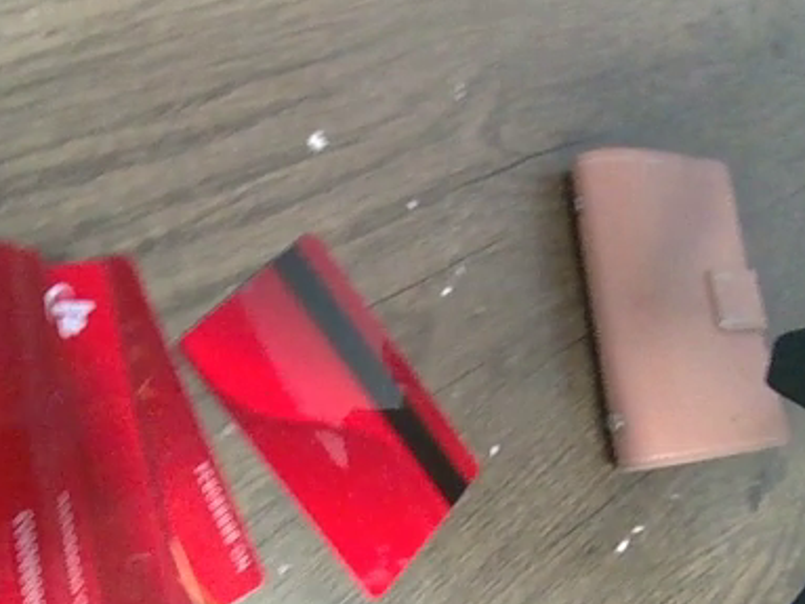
At its longest, the tan-pink card holder measures roughly 4.1 in.
The span of the red card seen at [295, 356] along its longest direction is 3.3 in.
